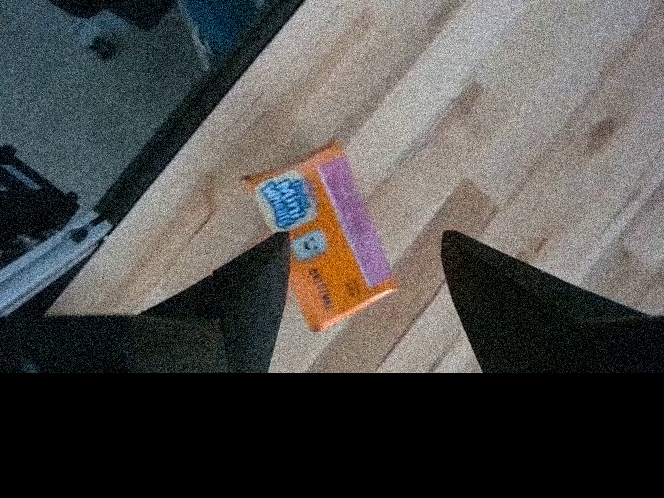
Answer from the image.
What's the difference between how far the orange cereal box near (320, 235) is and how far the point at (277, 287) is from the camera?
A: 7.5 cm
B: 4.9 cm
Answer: B: 4.9 cm
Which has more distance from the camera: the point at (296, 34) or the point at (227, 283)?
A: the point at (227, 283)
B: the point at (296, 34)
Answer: B: the point at (296, 34)
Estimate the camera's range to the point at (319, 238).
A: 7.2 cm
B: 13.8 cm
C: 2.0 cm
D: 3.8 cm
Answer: B: 13.8 cm
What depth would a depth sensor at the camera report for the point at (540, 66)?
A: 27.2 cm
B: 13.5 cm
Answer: A: 27.2 cm
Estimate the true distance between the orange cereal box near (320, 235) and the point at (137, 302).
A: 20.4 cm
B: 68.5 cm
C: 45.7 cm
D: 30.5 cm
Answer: A: 20.4 cm
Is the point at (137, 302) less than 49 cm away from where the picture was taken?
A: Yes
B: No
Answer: A: Yes
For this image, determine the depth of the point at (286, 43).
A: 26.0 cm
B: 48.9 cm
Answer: A: 26.0 cm
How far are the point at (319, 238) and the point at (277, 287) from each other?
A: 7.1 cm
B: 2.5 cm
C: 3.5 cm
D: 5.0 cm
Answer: D: 5.0 cm
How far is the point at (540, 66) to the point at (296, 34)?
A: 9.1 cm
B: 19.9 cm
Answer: B: 19.9 cm
